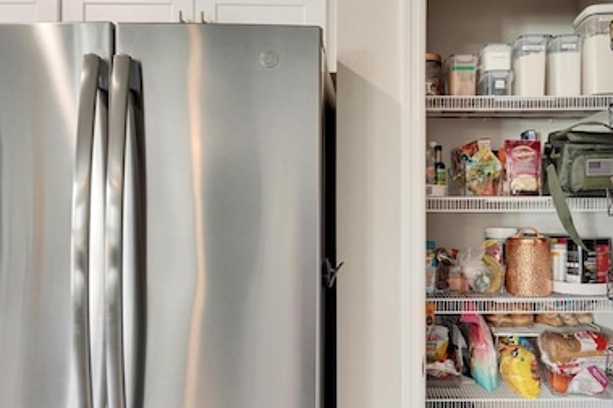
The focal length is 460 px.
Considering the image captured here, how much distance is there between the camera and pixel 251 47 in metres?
0.97

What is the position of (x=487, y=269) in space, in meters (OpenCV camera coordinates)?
(0.57, 0.21, 1.39)

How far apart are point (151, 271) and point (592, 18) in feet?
4.47

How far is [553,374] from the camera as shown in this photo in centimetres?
131

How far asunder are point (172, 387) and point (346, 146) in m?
0.69

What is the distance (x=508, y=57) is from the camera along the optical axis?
134 centimetres

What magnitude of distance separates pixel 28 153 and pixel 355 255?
2.46 ft

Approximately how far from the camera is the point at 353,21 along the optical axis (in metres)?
1.22

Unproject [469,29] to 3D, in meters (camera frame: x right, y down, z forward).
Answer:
(0.59, -0.63, 1.61)

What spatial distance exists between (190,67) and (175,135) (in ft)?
0.46

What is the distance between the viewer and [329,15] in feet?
4.47

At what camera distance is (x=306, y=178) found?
0.96 m

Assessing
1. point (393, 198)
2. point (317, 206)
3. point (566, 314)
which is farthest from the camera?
point (566, 314)

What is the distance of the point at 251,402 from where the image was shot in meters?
0.96

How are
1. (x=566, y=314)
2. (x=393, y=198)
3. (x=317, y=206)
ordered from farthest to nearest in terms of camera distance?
(x=566, y=314)
(x=393, y=198)
(x=317, y=206)

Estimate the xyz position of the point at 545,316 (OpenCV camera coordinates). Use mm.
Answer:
(808, 379, 1463)

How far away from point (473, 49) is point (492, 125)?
0.94 ft

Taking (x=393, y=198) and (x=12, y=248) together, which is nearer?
(x=12, y=248)

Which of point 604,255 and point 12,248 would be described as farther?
point 604,255

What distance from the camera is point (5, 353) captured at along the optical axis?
3.35ft

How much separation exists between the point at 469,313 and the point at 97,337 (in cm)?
99

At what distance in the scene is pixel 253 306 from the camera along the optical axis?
37.9 inches

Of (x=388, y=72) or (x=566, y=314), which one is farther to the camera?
(x=566, y=314)
